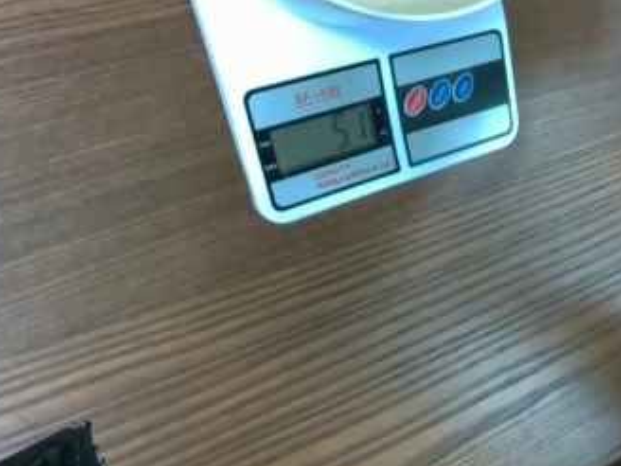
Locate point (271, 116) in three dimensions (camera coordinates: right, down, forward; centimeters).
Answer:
(-1.6, -5.1, 27.6)

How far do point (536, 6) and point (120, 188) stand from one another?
0.808 feet

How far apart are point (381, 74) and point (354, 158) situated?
4.1 centimetres

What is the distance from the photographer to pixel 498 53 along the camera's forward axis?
312 mm

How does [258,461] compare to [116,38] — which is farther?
[258,461]

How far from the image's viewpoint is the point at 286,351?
0.311m

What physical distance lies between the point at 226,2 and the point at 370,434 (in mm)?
226

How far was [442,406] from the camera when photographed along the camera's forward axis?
1.132 ft

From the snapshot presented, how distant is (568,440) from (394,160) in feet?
0.749

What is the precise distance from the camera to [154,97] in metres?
0.281

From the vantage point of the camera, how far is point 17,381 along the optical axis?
274mm

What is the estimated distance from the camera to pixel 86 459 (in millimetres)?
97

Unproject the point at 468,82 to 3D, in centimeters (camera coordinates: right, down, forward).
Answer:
(8.1, -7.7, 30.9)

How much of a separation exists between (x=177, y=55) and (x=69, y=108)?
5.0 cm

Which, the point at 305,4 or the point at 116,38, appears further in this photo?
the point at 116,38

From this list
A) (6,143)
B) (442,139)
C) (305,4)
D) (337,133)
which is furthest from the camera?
(442,139)

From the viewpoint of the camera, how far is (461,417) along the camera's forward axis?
0.351m

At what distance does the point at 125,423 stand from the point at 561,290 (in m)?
0.257

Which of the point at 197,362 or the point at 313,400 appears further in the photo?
the point at 313,400

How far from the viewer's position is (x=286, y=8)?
269mm

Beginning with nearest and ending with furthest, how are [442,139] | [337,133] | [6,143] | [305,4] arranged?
[305,4], [6,143], [337,133], [442,139]

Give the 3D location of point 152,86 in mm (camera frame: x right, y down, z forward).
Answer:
(-67, -63, 280)

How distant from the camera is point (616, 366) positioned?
1.276 feet
